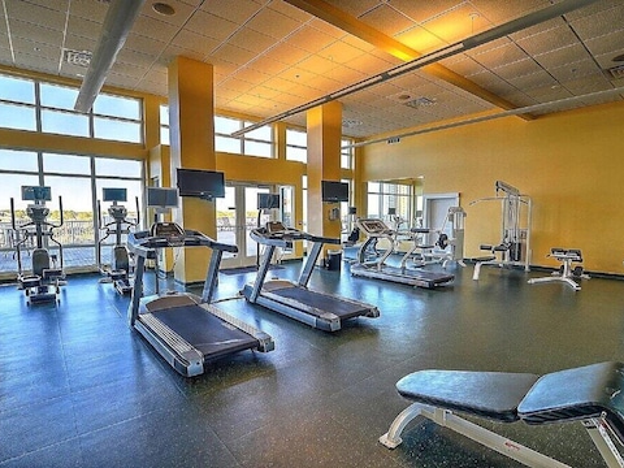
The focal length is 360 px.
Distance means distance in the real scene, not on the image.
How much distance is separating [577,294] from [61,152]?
10088 mm

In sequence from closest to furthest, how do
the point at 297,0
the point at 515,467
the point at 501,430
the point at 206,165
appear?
the point at 515,467
the point at 501,430
the point at 297,0
the point at 206,165

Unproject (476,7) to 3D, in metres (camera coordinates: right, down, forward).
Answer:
(2.01, -2.76, 4.25)

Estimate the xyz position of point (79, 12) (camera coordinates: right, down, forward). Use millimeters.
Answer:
(-2953, -2845, 4917)

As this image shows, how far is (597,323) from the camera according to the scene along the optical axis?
428cm

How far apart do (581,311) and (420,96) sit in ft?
17.2

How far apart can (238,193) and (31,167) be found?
13.0ft

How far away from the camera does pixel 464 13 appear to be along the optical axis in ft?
14.4

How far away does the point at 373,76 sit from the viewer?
603 centimetres

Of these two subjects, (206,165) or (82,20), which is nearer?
(82,20)

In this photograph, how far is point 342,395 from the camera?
2751 mm

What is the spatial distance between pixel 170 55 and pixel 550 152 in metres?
8.19

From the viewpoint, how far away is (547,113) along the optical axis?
8.06 m

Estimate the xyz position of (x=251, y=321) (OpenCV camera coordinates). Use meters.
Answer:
(-0.75, 1.12, 4.68)

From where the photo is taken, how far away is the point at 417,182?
1321cm

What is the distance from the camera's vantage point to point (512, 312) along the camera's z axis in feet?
15.8

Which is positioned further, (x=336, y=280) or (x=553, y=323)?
(x=336, y=280)

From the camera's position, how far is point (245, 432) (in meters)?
2.35

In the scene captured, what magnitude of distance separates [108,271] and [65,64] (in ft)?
12.2

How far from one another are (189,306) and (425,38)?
491 centimetres

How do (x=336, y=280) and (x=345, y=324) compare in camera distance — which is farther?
(x=336, y=280)

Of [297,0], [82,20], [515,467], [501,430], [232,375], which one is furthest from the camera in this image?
[82,20]

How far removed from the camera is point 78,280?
7481mm
